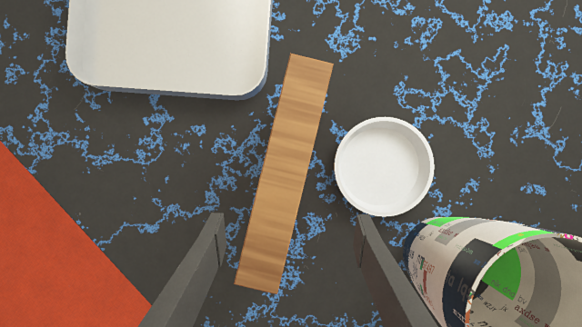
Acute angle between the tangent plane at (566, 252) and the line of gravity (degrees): 2
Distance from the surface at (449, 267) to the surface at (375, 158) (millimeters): 130
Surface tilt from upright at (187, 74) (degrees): 90
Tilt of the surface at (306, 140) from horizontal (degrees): 0
